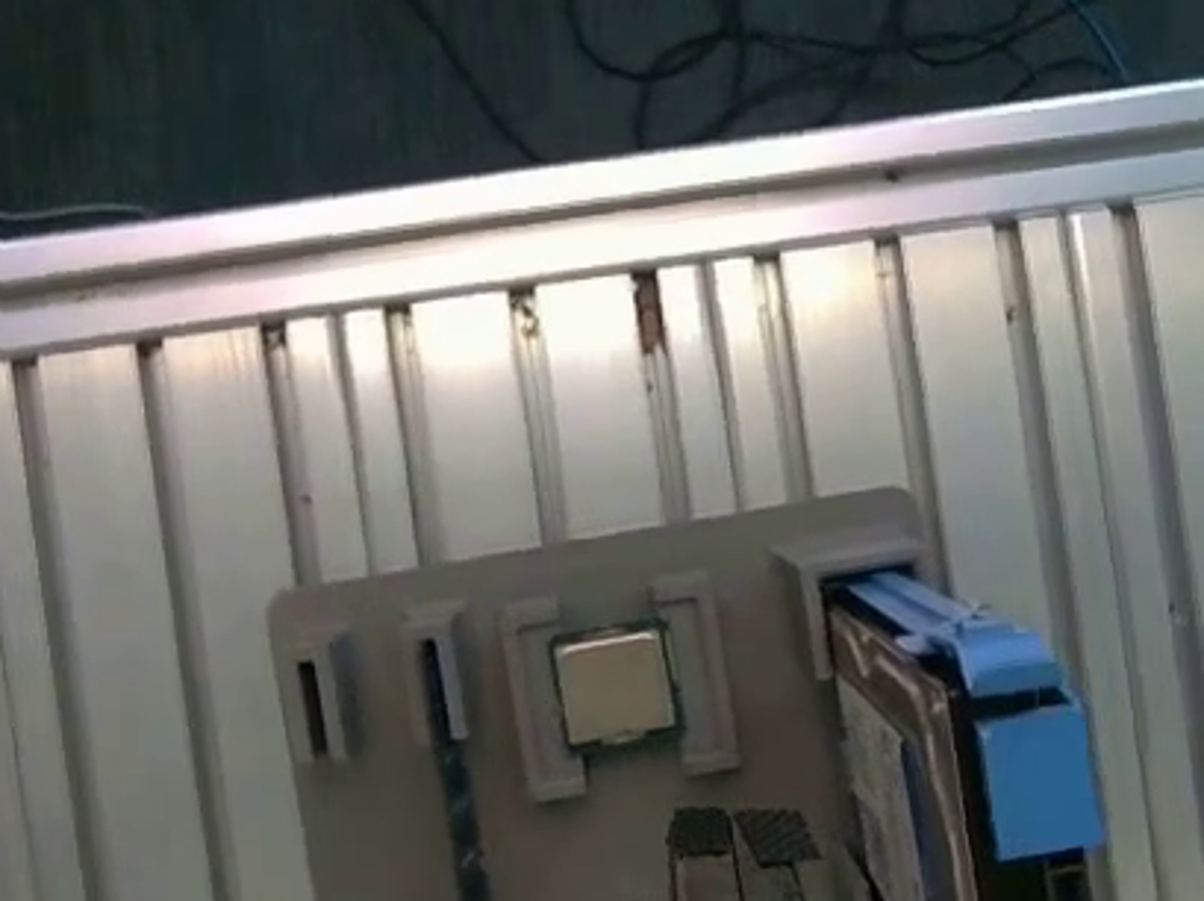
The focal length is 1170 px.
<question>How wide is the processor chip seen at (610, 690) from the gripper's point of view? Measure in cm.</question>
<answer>3.3 cm</answer>
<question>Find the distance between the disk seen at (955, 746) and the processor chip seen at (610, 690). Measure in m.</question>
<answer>0.151 m</answer>
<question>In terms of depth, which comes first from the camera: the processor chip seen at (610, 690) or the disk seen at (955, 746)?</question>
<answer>the disk</answer>
